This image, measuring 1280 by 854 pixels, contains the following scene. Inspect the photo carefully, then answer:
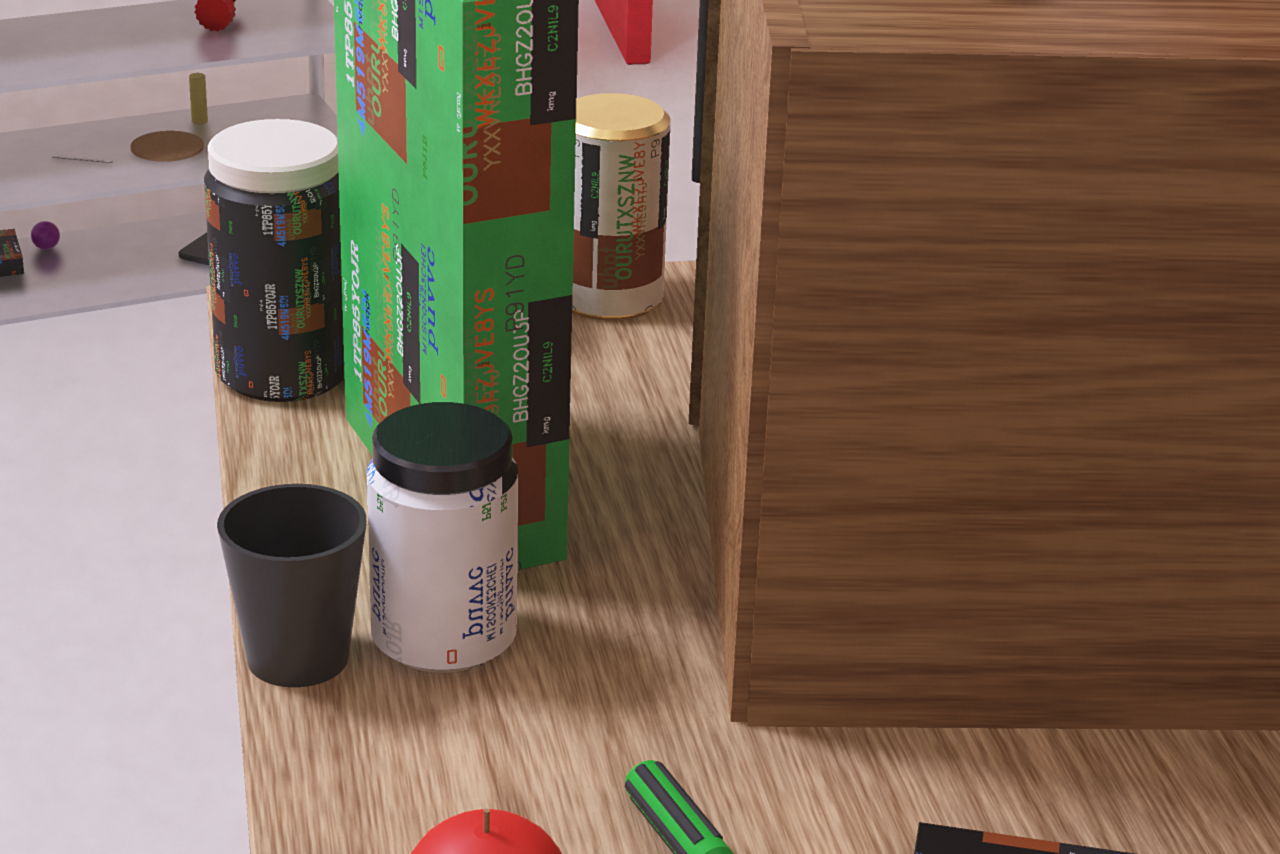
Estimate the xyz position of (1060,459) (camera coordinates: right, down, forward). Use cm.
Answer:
(18.0, 1.4, 105.7)

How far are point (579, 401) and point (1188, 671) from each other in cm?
41.1

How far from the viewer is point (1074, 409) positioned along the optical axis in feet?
3.429

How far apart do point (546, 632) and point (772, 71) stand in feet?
1.093

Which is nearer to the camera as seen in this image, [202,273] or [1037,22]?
[1037,22]

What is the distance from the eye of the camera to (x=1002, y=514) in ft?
3.509

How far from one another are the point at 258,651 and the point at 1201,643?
42.7 centimetres

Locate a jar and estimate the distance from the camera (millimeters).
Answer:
[443, 536], 1106 millimeters

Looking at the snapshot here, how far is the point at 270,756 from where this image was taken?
3.573ft

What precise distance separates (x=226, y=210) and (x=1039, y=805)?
542 millimetres

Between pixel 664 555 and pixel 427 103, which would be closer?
pixel 427 103

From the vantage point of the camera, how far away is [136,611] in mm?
2503

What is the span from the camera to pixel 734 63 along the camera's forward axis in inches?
45.15

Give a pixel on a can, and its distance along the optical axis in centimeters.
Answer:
[619, 206], 143.4 centimeters

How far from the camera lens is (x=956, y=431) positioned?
104.8 cm

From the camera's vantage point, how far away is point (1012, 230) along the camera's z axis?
1.003 metres

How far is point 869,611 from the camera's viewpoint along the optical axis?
3.582 feet

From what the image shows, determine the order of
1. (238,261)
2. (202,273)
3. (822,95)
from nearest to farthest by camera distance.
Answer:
(822,95)
(238,261)
(202,273)

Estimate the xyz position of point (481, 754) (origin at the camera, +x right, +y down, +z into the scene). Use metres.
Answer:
(-0.070, 0.146, 1.095)
